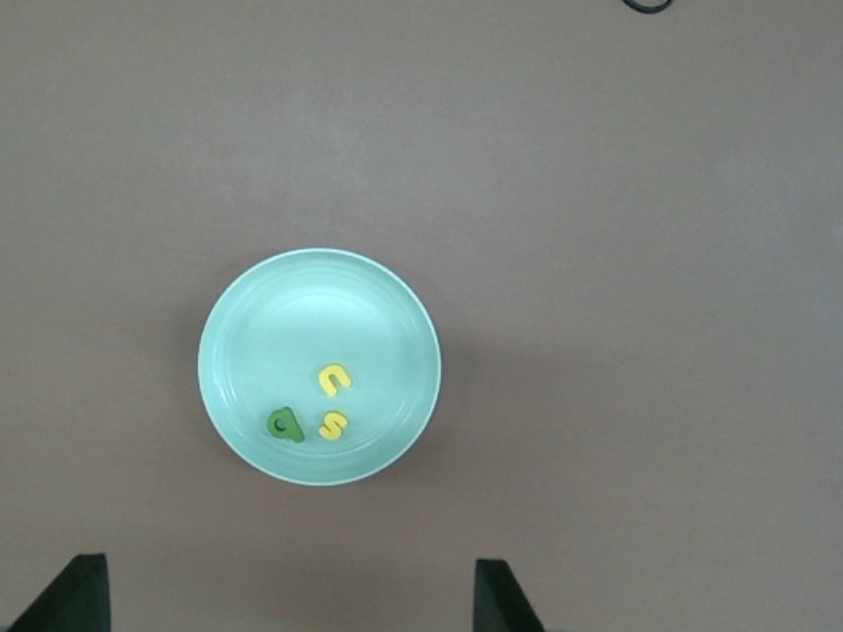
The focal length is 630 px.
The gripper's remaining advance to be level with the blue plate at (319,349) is 368mm.
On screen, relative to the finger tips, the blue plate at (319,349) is higher.
